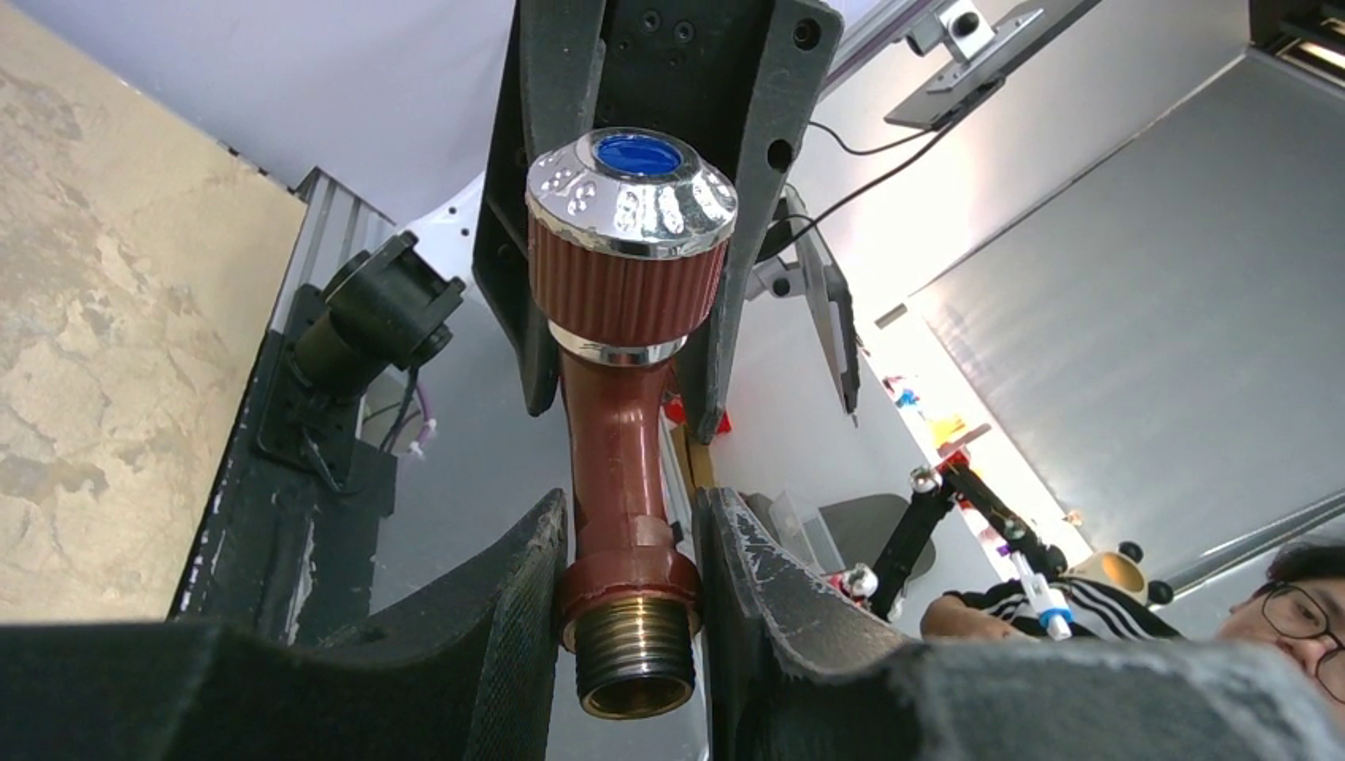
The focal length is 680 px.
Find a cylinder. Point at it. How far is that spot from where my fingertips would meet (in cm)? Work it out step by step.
Where the fingertips would meet: at (646, 502), depth ≈ 14.8 cm
Cylinder: at (632, 206), depth ≈ 11.1 cm
Ahead = object depth - fingertip depth = 11.1 - 14.8 = -3.7 cm
Right of the fingertips ≈ 0.0 cm
Down from the fingertips ≈ -5.4 cm
Distance = √(ahead² + right² + down²) = √((-3.7)² + 0.0² + (-5.4)²) = 6.5 cm
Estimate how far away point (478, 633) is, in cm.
7.4
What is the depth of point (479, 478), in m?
0.65
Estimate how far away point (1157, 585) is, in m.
2.14
